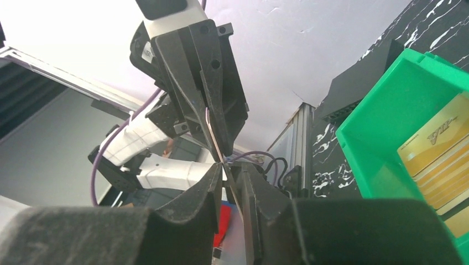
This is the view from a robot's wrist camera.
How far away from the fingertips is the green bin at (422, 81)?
roughly 24.1 cm
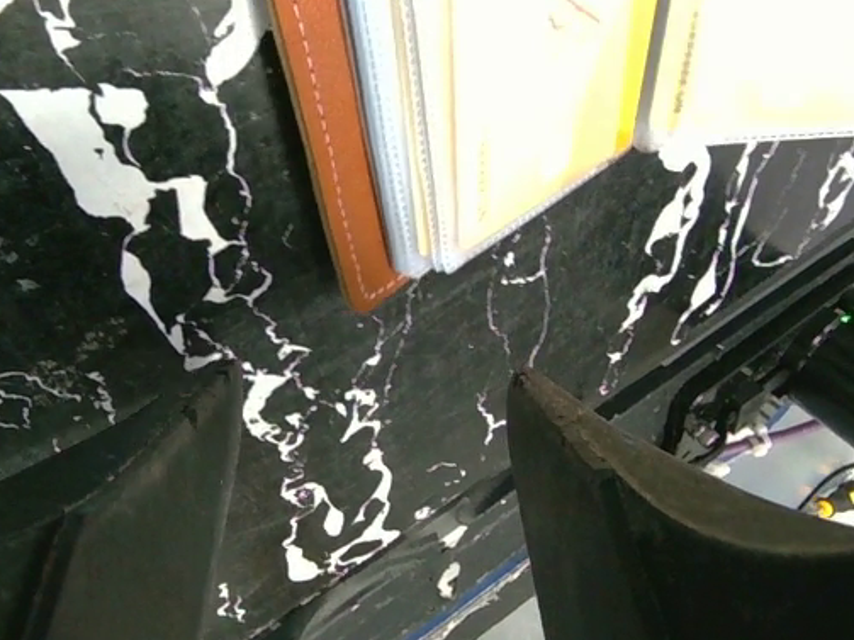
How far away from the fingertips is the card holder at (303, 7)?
roughly 7.2 cm
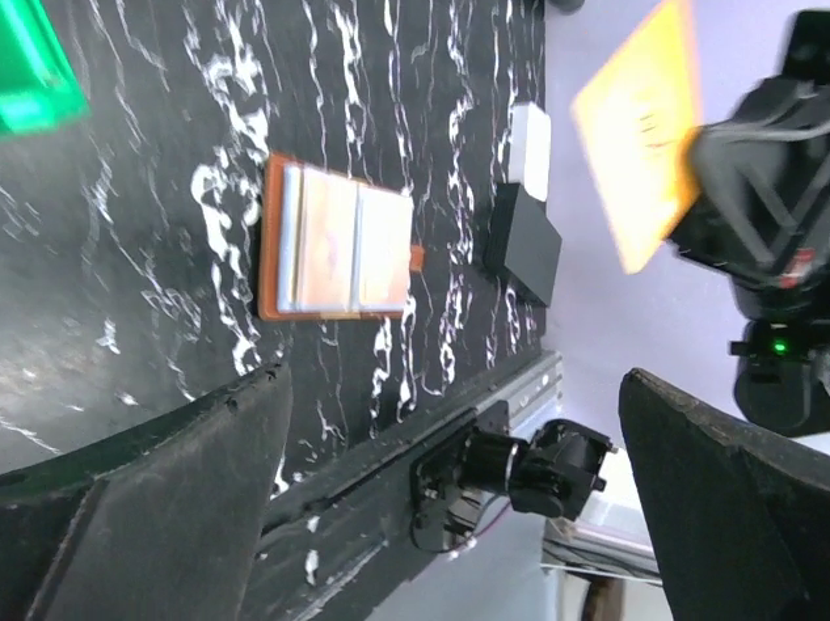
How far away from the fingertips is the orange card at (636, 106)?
roughly 11.0 cm
